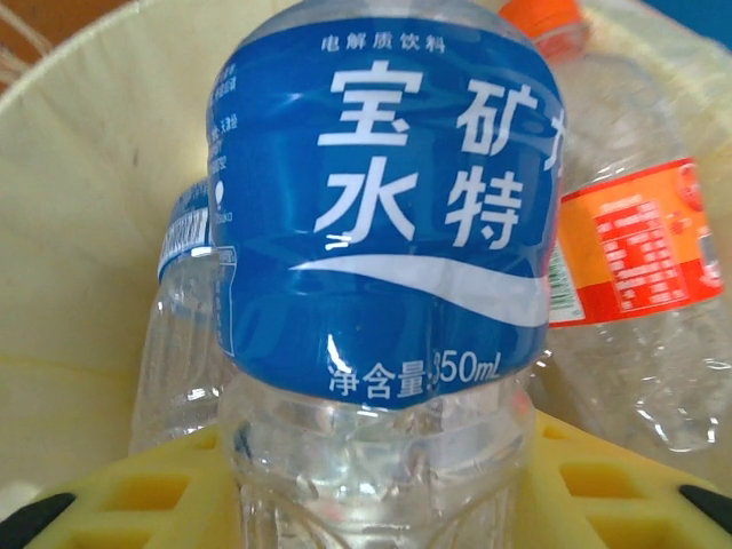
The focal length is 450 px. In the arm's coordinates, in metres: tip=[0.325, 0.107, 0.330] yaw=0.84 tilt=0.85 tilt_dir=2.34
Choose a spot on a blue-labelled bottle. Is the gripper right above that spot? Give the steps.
Blue-labelled bottle: pixel (383, 229)
Spot straight below the gripper: (374, 441)
Offset right in the picture ≈ -0.001 m
Offset up in the picture ≈ 0.025 m
Picture right, in the arm's axes = (cos(yaw), sin(yaw)) = (cos(0.84), sin(0.84)) = (0.667, 0.745)
Picture up, in the arm's axes = (-sin(yaw), cos(yaw)) = (-0.745, 0.667)
Move = offset right · picture right + offset up · picture up = -0.001 · (0.667, 0.745) + 0.025 · (-0.745, 0.667) = (-0.019, 0.016) m
New position = tip + move = (0.325, 0.107) + (-0.019, 0.016) = (0.306, 0.123) m
Length of the move = √((-0.019)² + 0.016²) = 0.025 m
Lined up (within 0.02 m)? 0.025 ≥ 0.02, so no
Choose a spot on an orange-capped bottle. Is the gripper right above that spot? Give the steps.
Orange-capped bottle: pixel (641, 245)
Spot straight below the gripper: (374, 441)
Offset right in the picture ≈ 0.081 m
Offset up in the picture ≈ 0.054 m
Picture right, in the arm's axes = (cos(yaw), sin(yaw)) = (cos(0.84), sin(0.84)) = (0.667, 0.745)
Picture up, in the arm's axes = (-sin(yaw), cos(yaw)) = (-0.745, 0.667)
Move = offset right · picture right + offset up · picture up = 0.081 · (0.667, 0.745) + 0.054 · (-0.745, 0.667) = (0.014, 0.096) m
New position = tip + move = (0.325, 0.107) + (0.014, 0.096) = (0.339, 0.203) m
Length of the move = √(0.014² + 0.096²) = 0.097 m
Lined up (within 0.02 m)? 0.097 ≥ 0.02, so no
